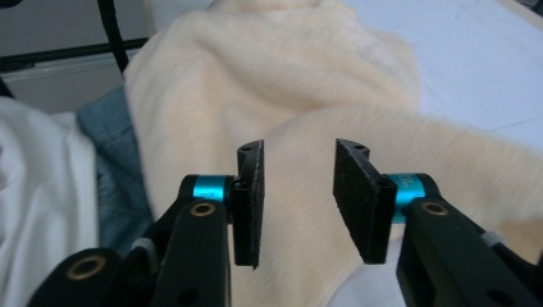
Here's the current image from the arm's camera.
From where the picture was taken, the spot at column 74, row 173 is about 274 millimeters away.
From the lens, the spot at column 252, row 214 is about 80 millimeters away.
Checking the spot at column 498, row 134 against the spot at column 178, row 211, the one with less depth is the spot at column 178, row 211.
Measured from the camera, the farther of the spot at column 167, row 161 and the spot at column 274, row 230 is the spot at column 167, row 161.
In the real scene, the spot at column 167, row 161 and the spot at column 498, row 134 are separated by 315 millimeters, point to point.
